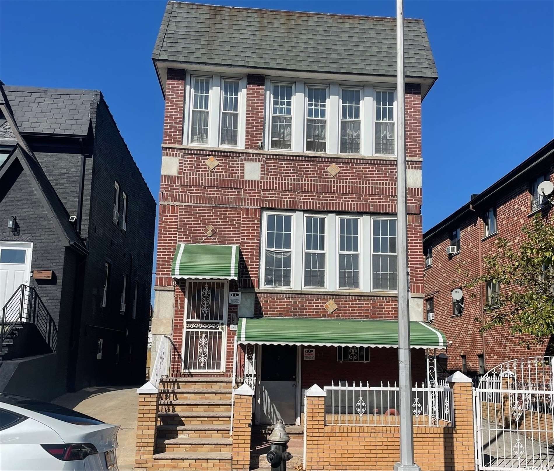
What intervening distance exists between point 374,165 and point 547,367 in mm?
6870

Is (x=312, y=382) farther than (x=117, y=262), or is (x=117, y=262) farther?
(x=117, y=262)

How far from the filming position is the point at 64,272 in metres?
14.9

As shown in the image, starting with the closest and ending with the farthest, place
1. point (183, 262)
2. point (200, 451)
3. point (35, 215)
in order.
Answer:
point (200, 451) → point (183, 262) → point (35, 215)

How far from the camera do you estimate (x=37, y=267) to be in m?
14.7

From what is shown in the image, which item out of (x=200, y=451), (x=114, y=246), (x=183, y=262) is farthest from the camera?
(x=114, y=246)

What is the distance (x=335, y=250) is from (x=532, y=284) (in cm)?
457

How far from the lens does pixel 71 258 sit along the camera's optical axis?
15.7 m

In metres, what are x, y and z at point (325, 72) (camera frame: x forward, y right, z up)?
(14.05, 1.22, 4.06)

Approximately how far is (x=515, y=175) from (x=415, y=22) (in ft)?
19.4

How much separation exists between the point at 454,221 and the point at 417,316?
10.6 meters

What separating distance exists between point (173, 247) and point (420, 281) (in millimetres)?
5936

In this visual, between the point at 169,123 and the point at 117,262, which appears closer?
the point at 169,123

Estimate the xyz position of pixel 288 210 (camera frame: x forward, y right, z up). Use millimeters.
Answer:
(13688, 280, 603)

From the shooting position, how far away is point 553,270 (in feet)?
39.8

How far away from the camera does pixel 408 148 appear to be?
14141 millimetres

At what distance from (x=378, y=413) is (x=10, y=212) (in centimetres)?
1069

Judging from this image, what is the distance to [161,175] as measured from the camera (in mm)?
13398

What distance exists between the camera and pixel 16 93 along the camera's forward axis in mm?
17156

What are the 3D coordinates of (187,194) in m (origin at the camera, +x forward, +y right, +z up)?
(13.43, -2.14, 0.98)

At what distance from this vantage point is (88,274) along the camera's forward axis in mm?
16781

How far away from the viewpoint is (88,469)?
17.4 feet

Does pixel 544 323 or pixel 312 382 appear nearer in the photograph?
pixel 544 323
